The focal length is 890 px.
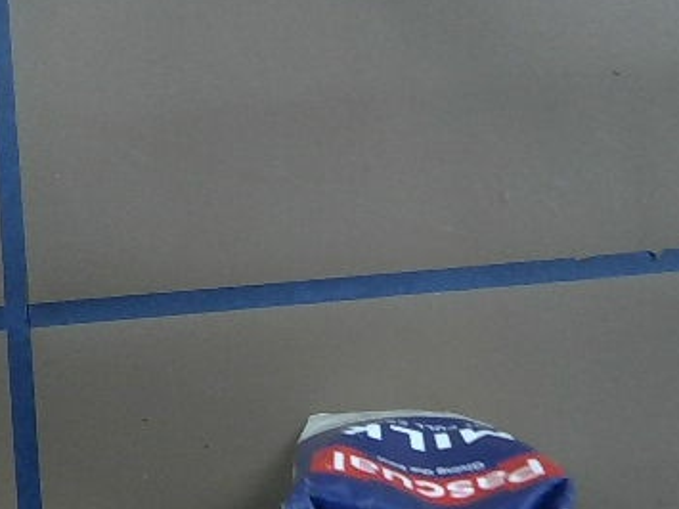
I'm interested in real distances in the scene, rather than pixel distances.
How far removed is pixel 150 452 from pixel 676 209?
241 mm

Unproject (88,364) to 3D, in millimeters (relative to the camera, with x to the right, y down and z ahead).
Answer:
(-103, 45, 368)

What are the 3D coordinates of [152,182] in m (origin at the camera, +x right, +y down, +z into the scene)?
(-0.078, -0.030, 0.375)

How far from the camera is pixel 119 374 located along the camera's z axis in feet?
1.205

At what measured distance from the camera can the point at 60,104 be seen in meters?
0.378

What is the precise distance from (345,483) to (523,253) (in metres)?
0.204

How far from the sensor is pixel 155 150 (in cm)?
37.6

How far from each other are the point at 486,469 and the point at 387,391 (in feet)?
0.530

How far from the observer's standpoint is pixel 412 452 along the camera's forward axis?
0.217 metres

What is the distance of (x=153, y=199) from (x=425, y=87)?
12.3 cm

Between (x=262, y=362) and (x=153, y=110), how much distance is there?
4.55 inches

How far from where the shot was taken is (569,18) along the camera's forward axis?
0.379 m

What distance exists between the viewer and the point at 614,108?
37.5 cm

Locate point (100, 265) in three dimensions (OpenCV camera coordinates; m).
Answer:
(-0.099, 0.004, 0.372)

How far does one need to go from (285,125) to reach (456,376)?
127 mm

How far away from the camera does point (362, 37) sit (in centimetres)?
38.0

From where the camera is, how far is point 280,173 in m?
0.374

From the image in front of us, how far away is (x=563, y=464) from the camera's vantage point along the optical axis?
0.362 m
